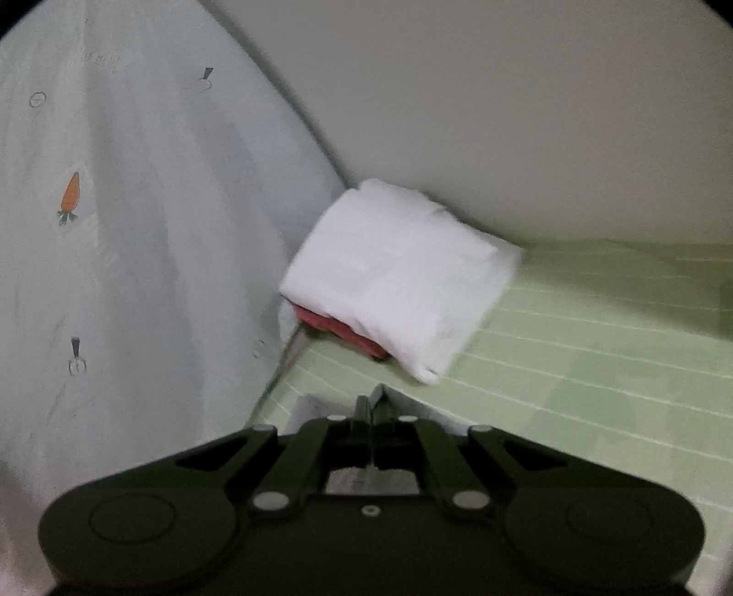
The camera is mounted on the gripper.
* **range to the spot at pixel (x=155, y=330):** 42.4 cm
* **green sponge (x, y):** not visible
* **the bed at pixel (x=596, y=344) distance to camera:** 28.9 cm
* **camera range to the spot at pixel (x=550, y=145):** 32.6 cm
